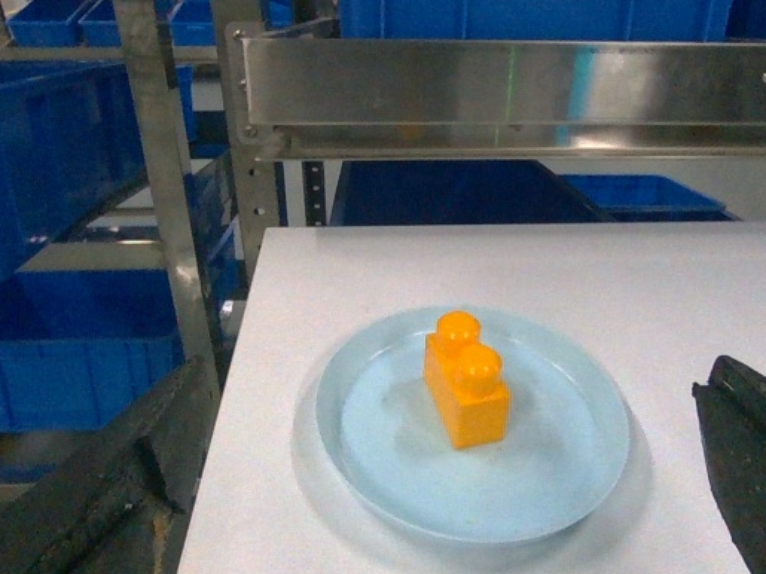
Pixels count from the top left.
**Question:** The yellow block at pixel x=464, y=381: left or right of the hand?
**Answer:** My answer: right.

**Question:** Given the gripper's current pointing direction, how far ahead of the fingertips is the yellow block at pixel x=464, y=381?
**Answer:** About 6.8 in along the axis.

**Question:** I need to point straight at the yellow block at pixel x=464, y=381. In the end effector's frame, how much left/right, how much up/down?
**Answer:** Go 1.1 in to the right and 6.1 in down.

